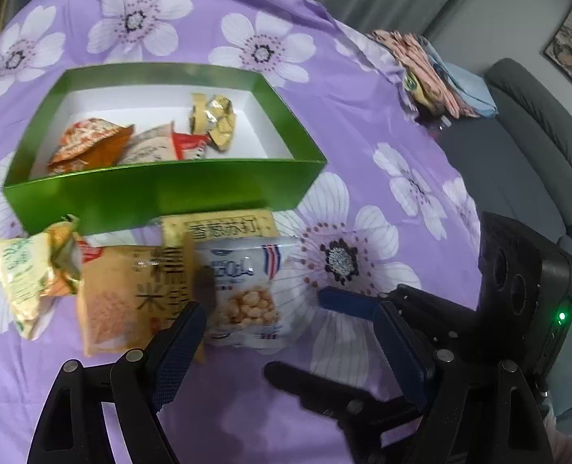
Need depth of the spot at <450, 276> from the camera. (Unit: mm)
About 334mm.
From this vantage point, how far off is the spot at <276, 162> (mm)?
About 190mm.
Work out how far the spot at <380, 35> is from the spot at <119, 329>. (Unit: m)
About 0.958m.
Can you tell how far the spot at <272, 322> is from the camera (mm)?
About 152mm.
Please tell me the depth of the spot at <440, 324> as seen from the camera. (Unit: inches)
About 5.1in.
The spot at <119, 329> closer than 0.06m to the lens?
Nope.
